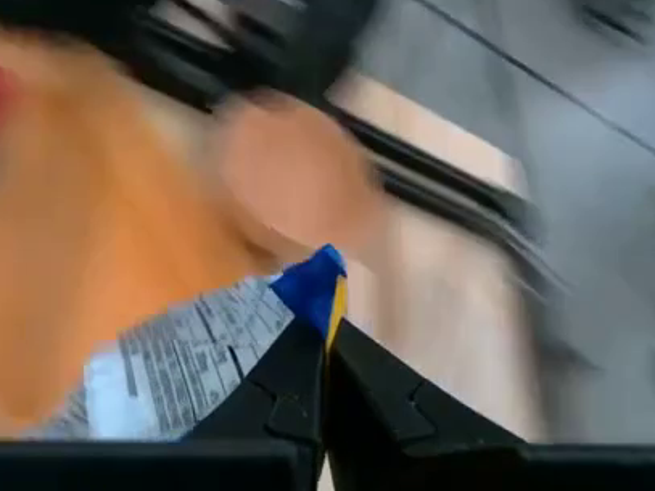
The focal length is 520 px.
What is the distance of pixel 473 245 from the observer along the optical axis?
0.67 m

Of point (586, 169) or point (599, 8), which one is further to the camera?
point (599, 8)

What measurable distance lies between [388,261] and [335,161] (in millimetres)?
133

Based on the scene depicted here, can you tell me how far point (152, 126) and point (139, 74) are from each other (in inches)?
2.08

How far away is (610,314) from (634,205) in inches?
42.00

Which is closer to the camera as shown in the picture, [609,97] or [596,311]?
[596,311]

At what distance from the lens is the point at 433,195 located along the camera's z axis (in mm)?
649

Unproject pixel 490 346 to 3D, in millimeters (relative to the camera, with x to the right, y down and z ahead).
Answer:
(178, 112, 602)

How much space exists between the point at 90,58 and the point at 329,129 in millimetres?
222

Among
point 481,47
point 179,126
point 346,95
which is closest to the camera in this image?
point 179,126

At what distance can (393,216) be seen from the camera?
0.61 metres

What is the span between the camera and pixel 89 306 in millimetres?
361

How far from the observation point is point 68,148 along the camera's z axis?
0.40 metres

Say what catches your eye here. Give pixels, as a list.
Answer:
- snack packet (190, 367)

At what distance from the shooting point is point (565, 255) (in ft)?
8.98

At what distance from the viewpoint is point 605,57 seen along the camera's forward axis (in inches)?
169.88

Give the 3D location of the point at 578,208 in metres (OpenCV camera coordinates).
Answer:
(1.364, -0.203, 3.027)

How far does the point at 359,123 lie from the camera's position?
0.62m
